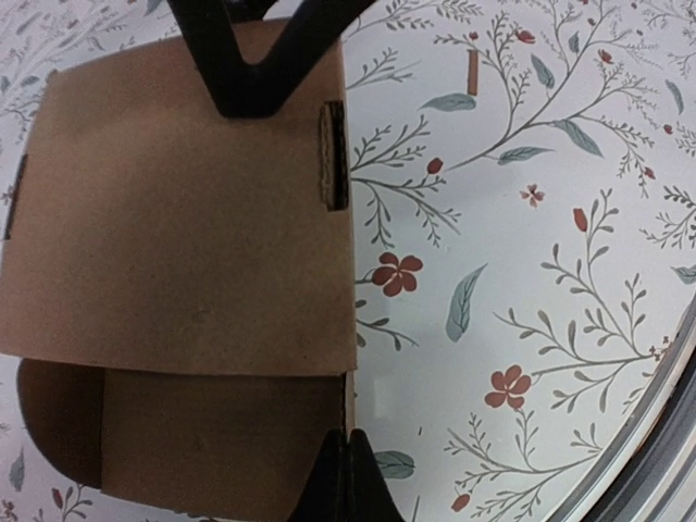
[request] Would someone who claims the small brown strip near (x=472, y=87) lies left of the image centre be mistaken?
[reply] yes
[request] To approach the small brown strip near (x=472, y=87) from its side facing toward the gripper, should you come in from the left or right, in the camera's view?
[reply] left
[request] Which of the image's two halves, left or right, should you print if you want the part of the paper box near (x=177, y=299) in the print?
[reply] left
